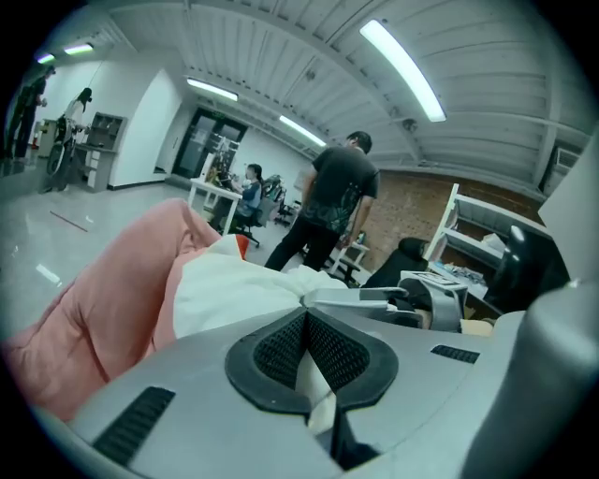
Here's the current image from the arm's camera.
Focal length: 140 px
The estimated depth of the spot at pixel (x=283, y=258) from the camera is 1.24 m.
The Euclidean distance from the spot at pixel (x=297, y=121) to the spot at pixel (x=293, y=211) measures 2.70 m.
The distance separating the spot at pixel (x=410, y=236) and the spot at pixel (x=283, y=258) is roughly 2.18 m.
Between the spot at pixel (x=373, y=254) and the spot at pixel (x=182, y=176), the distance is 6.04 m.
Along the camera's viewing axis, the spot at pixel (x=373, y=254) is 2.58 m out.
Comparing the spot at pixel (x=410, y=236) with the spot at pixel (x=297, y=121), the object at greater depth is the spot at pixel (x=297, y=121).
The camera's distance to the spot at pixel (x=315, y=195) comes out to 1.07 m.
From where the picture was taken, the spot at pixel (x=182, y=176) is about 3.66 m away.
